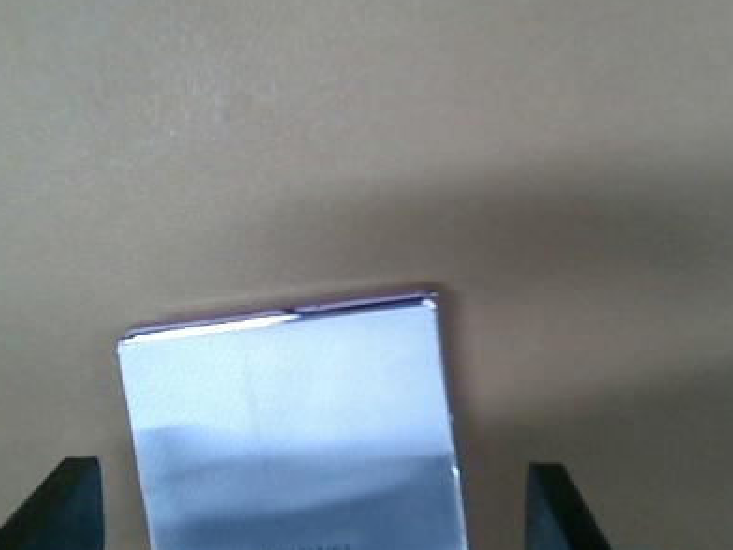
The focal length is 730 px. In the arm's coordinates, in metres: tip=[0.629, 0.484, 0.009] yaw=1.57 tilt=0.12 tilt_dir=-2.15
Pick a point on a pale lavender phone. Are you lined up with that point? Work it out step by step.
Pale lavender phone: pixel (300, 477)
Going straight down, the gripper lands at: (321, 481)
Gap right in the picture ≈ -0.004 m
Gap up in the picture ≈ 0.002 m
Picture right, in the arm's axes = (cos(yaw), sin(yaw)) = (cos(1.57), sin(1.57)) = (0.001, 1.000)
Picture up, in the arm's axes = (-sin(yaw), cos(yaw)) = (-1.000, 0.001)
Move = gap right * picture right + gap up * picture up = -0.004 * (0.001, 1.000) + 0.002 * (-1.000, 0.001) = (-0.002, -0.004) m
Goal = tip + move = (0.629, 0.484) + (-0.002, -0.004) = (0.627, 0.480) m
Length of the move = sqrt((-0.002)^2 + (-0.004)^2) = 0.004 m
Lined up (within 0.02 m)? 0.004 < 0.02, so yes
